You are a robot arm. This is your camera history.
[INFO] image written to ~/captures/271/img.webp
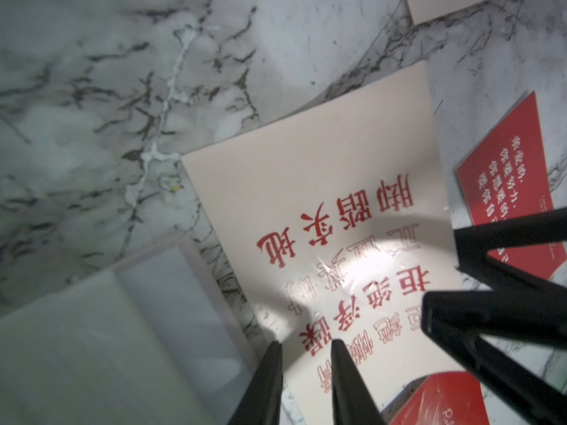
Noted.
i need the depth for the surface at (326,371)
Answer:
Approximately 98 mm.
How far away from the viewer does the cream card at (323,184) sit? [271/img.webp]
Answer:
Approximately 91 mm.
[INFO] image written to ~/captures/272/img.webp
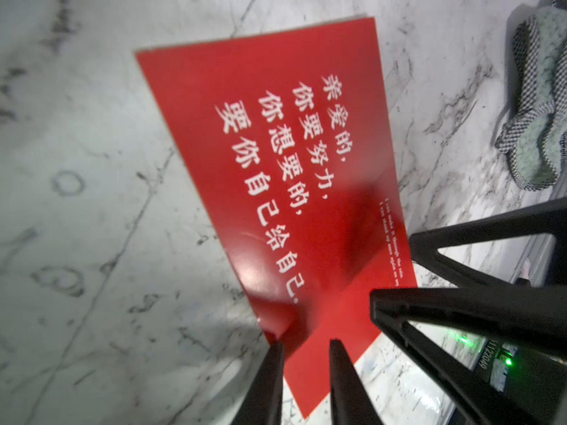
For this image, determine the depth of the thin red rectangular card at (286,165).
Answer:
Approximately 81 mm.
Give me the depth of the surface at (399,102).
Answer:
Approximately 106 mm.
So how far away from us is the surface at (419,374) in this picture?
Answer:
Approximately 154 mm.
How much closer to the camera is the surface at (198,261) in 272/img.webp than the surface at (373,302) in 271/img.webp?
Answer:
34 mm.
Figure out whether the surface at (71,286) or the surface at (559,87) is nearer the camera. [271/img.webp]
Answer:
The surface at (71,286).
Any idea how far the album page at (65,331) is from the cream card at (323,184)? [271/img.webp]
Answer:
Approximately 84 mm.
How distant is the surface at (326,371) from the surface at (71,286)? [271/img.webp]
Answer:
Approximately 92 mm.
